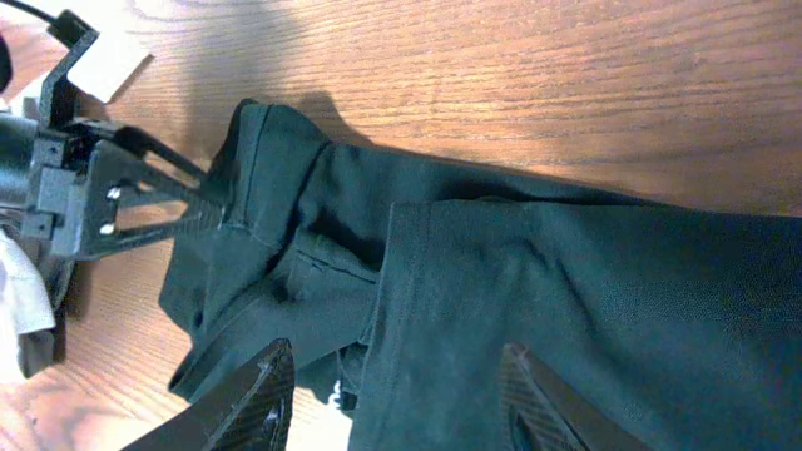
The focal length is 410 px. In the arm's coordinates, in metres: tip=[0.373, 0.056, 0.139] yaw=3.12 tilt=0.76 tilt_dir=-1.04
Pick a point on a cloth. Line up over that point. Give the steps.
Cloth: pixel (533, 258)
Spot straight below the gripper: (512, 336)
Offset right in the image ≈ 0.013 m
Offset up in the image ≈ 0.040 m
Image right, in the arm's axes = (cos(yaw), sin(yaw)) = (cos(3.12), sin(3.12)) = (-1.000, 0.022)
Image up, in the arm's axes = (-sin(yaw), cos(yaw)) = (-0.022, -1.000)
Move = offset right · image right + offset up · image up = 0.013 · (-1.000, 0.022) + 0.040 · (-0.022, -1.000) = (-0.014, -0.040) m
Goal = tip + move = (0.373, 0.056) + (-0.014, -0.040) = (0.359, 0.016) m
Length of the move = √((-0.014)² + (-0.040)²) = 0.042 m
Lined up to begin with (within 0.02 m)? 0.042 ≥ 0.02, so no
